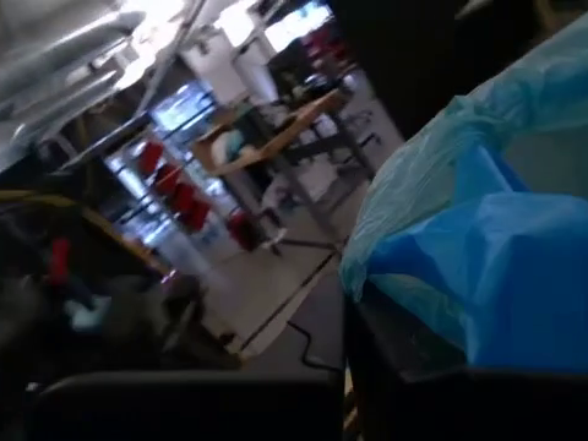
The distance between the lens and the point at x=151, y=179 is five hundred thirty-seven centimetres.
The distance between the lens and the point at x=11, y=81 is three hundred eighty centimetres.
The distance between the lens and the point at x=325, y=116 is three hundred two centimetres.
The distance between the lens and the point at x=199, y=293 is forty-three centimetres.
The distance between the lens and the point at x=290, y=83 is three hundred seventy centimetres.
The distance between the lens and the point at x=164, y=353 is thirty-five centimetres.
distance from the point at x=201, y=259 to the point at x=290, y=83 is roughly two hundred forty centimetres
